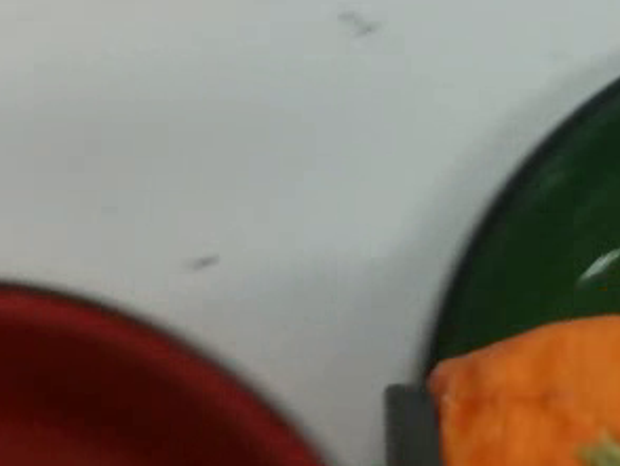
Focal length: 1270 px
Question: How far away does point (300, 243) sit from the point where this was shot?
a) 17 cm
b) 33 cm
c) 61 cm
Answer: b

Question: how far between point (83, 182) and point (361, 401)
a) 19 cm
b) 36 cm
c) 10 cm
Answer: c

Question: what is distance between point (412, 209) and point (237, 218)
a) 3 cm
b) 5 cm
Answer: b

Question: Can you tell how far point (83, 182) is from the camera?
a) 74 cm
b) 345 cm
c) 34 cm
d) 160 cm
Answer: c

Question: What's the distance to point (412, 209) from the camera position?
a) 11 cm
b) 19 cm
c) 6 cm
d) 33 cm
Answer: d

